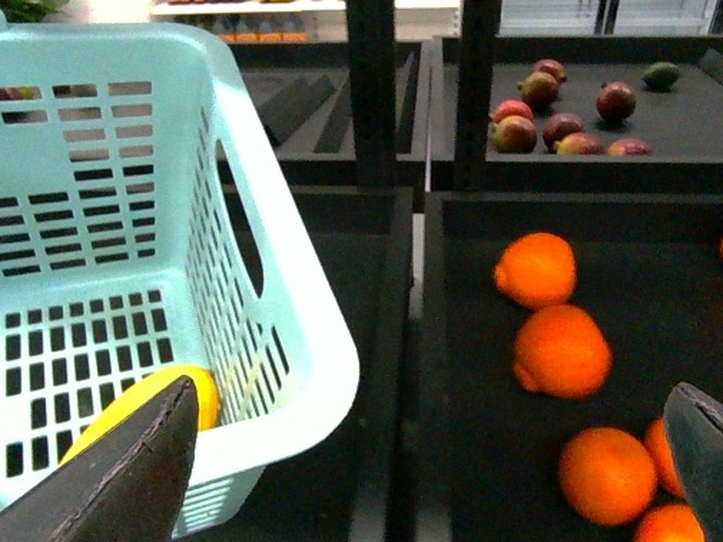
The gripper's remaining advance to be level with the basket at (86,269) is 294mm.
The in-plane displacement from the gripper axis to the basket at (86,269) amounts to 233mm to the left and 142mm down.
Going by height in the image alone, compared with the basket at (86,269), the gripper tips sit lower.
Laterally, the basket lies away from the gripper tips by 233mm to the left.
